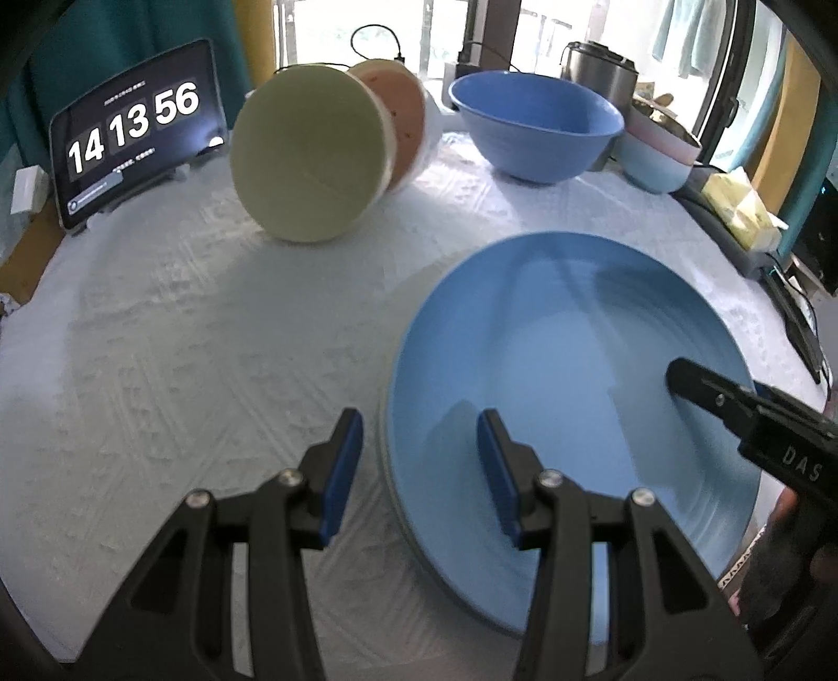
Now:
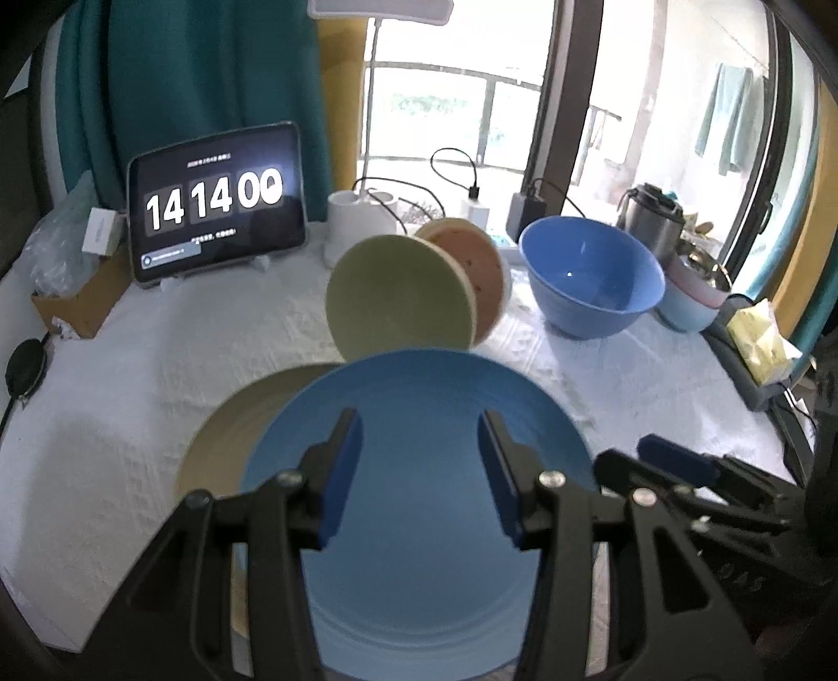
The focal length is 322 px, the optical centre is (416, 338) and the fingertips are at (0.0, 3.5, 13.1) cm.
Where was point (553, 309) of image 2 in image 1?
[499, 151]
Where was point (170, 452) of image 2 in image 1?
[88, 370]
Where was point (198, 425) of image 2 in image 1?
[114, 332]
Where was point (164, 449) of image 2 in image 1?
[83, 368]
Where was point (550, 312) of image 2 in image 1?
[497, 158]
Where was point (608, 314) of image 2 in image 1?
[562, 138]
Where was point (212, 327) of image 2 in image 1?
[133, 240]
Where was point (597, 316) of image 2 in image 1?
[551, 145]
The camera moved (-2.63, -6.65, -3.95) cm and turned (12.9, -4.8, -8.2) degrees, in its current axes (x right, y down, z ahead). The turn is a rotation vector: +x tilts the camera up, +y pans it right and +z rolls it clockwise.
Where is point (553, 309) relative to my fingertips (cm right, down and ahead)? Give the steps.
In image 1: (499, 151)
Lens distortion: too large to triangulate
Depth by eye: about 28.8 cm
Right of the camera: about 13.1 cm
Down from the camera: about -2.7 cm
Offset = (right, down, depth) - fingertips = (13.1, -2.7, 28.8) - (0.0, 3.5, 13.1) = (13.1, -6.2, 15.7) cm
Between the fingers? no
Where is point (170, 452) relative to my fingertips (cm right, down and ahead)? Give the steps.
In image 1: (88, 370)
Lens distortion: too large to triangulate
Depth by eye: about 18.1 cm
Right of the camera: about -18.9 cm
Down from the camera: about 8.8 cm
Offset = (right, down, depth) - fingertips = (-18.9, 8.8, 18.1) - (0.0, 3.5, 13.1) = (-18.9, 5.3, 5.0) cm
Between the fingers? no
